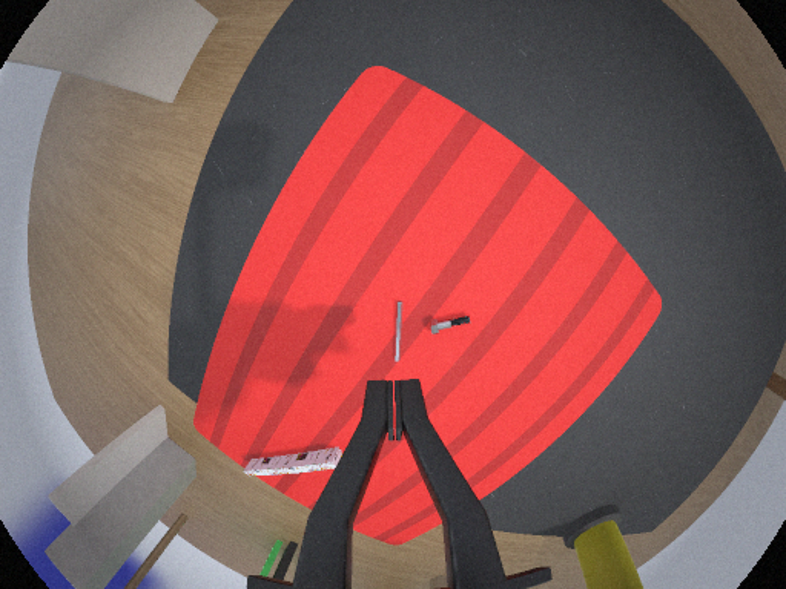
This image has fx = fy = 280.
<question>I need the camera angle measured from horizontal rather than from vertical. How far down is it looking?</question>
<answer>roughly 75°</answer>
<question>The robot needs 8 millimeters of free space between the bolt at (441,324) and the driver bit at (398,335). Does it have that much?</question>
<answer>yes</answer>
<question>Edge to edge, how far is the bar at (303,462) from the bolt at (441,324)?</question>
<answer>roughly 141 millimeters</answer>
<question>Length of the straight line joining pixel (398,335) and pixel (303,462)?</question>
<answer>roughly 157 millimeters</answer>
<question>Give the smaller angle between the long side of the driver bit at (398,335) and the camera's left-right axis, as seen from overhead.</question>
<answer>roughly 88°</answer>
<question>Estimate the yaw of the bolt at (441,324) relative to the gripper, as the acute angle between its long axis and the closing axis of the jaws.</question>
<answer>roughly 13°</answer>
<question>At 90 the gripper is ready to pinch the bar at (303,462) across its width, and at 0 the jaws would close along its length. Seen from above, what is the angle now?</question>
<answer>roughly 23°</answer>
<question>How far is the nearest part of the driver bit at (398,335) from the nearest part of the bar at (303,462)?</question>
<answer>roughly 108 millimeters</answer>
